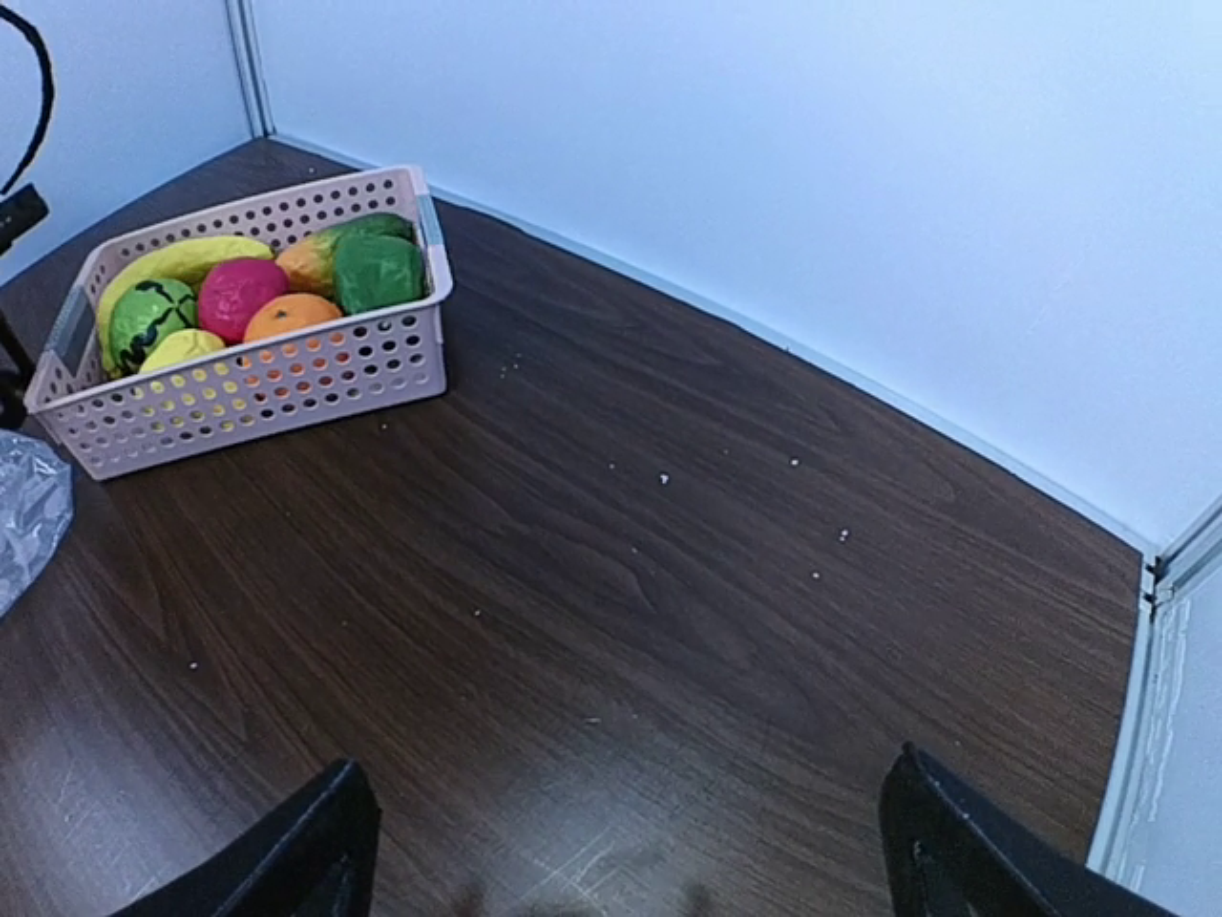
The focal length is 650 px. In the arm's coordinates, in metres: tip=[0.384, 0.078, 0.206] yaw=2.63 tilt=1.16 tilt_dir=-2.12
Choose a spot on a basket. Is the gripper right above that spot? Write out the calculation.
Basket: at (371, 362)
Spot straight below the gripper: (595, 890)
Offset right in the picture ≈ -0.143 m
Offset up in the picture ≈ 0.275 m
Picture right, in the arm's axes = (cos(yaw), sin(yaw)) = (cos(2.63), sin(2.63)) = (-0.872, 0.490)
Picture up, in the arm's axes = (-sin(yaw), cos(yaw)) = (-0.490, -0.872)
Move = offset right · picture right + offset up · picture up = -0.143 · (-0.872, 0.490) + 0.275 · (-0.490, -0.872) = (-0.010, -0.310) m
New position = tip + move = (0.384, 0.078) + (-0.010, -0.310) = (0.374, -0.232) m
Distance to move = √((-0.010)² + (-0.310)²) = 0.310 m
Lined up (within 0.02 m)? 0.310 ≥ 0.02, so no
